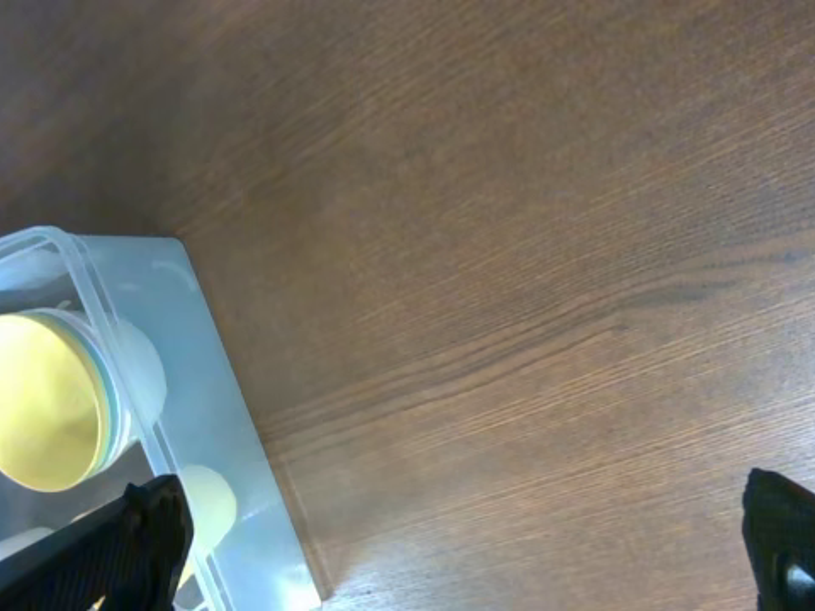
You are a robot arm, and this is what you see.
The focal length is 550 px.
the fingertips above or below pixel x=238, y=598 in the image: above
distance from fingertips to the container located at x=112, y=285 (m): 0.291
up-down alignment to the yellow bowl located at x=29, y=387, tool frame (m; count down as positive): 0.127
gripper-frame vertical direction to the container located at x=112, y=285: down
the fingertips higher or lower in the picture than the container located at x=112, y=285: lower
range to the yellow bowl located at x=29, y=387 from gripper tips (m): 0.382
